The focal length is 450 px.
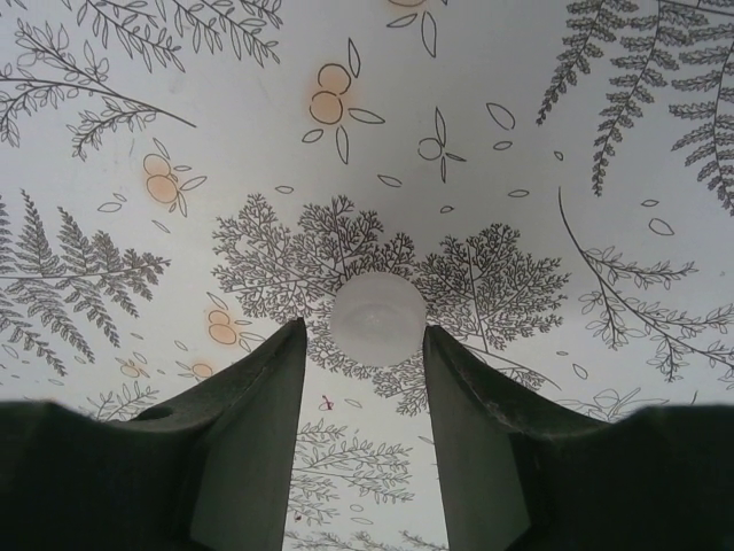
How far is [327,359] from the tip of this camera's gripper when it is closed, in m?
0.03

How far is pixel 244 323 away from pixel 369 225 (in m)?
0.07

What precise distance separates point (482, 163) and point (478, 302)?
48mm

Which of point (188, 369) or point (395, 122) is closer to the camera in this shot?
point (395, 122)

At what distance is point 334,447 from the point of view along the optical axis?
0.666 ft

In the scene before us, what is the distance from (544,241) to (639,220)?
0.090 feet

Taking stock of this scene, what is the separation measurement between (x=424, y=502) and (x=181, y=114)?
197 millimetres

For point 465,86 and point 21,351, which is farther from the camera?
point 21,351

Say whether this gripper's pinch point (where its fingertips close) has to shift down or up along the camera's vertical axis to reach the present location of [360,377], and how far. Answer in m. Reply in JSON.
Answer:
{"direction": "down", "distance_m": 0.022}

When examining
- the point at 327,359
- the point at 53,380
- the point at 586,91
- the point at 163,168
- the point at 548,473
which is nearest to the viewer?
the point at 548,473

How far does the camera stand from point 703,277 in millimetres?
140

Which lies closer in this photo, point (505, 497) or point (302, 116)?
point (505, 497)

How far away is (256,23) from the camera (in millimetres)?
118

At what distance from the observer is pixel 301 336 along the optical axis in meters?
0.13

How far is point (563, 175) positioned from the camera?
129 millimetres

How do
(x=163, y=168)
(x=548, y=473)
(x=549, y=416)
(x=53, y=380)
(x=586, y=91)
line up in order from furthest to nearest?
(x=53, y=380)
(x=163, y=168)
(x=586, y=91)
(x=549, y=416)
(x=548, y=473)

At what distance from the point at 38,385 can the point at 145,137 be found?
0.467 feet

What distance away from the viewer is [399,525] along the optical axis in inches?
9.03

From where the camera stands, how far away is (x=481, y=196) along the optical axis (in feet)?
0.44

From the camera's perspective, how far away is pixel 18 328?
0.19 metres

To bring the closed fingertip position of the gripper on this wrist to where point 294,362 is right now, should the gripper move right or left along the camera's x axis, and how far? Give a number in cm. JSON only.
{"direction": "left", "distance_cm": 1.9}

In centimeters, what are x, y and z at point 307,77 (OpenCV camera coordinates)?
(-1.7, -5.4, 12.3)

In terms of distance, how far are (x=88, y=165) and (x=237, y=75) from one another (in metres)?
0.06

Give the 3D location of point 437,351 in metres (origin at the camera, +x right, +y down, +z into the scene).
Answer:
(0.018, 0.020, 0.116)

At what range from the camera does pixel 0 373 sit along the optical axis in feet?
0.67

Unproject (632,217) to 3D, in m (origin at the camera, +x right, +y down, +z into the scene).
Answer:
(0.078, -0.017, 0.133)

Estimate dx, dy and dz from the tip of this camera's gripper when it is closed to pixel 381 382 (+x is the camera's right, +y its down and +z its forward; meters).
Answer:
(0.007, 0.024, 0.029)
